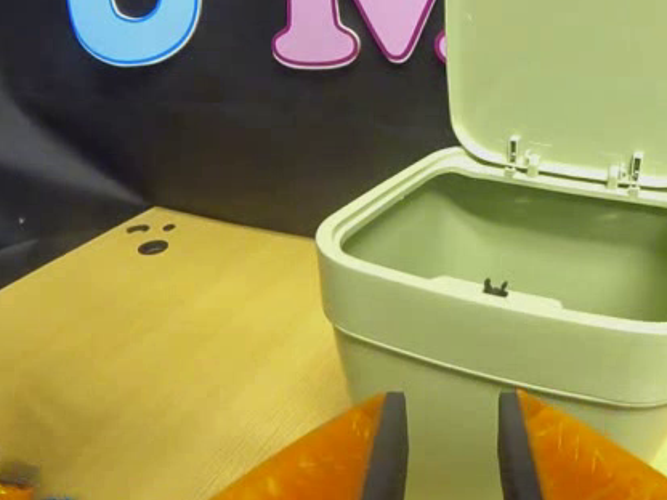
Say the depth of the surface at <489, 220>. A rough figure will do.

The camera is 38 centimetres from the surface at <489, 220>.

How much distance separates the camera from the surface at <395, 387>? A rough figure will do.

Roughly 25 centimetres from the viewpoint.

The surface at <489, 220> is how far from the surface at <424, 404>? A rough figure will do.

It comes to 19 centimetres.

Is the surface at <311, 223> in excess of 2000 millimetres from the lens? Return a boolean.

False

